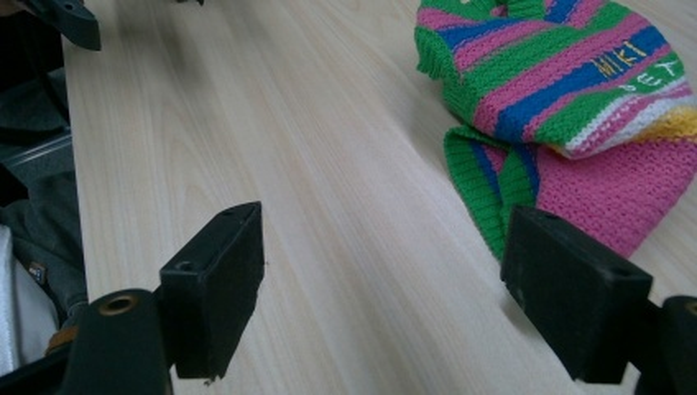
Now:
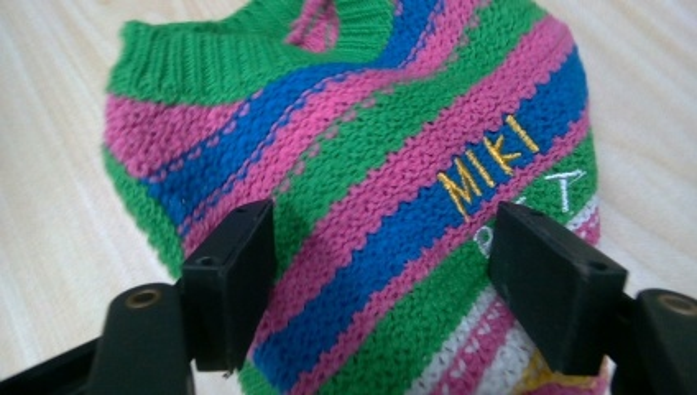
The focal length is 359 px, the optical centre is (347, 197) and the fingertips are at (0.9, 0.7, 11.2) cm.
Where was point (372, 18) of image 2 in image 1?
[531, 8]
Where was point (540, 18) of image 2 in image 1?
[632, 13]
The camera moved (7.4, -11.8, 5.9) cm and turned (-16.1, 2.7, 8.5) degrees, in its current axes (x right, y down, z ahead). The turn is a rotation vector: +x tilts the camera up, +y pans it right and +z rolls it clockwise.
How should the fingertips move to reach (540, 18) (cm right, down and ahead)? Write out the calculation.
Same point in image 1: (632, 13)
Lens distortion: small
With the camera's turn undone = (632, 13) rotated by (16.1, -2.7, -8.5) degrees = (624, -181)
Shift in y = -181 - 18 = -199 px
Pixels from centre = -181 - 197 = -378 px
Depth = (focal length * move down - pixels from centre * move ahead) / shift = (359 * (-11.8) - (-378) * 5.9) / (-199) = (-4236.2 - (-2230.2)) / (-199) = -2006 / (-199) = 10.1 cm
Right of the camera = (x - centre x) * depth / focal length = (540 - 347) * 10.1 / 359 = 5.4 cm
Down from the camera = (y - centre y) * depth / focal length = (18 - 197) * 10.1 / 359 = -5.0 cm
From the fingertips = (right, down, depth) - fingertips = (5.4, -5.0, 10.1) - (0.9, 0.7, 11.2) = (4.5, -5.7, -1.1) cm
Would the fingertips close on that exact spot? no
